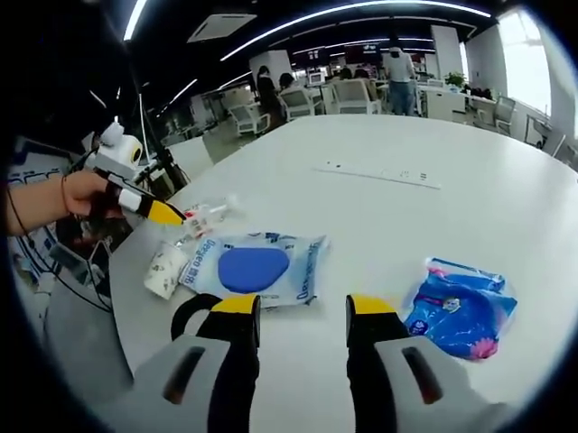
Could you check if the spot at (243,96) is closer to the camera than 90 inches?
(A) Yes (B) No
(B) No
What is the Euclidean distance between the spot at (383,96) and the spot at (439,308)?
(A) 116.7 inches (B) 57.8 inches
(A) 116.7 inches
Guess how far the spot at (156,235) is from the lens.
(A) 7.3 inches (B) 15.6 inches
(B) 15.6 inches
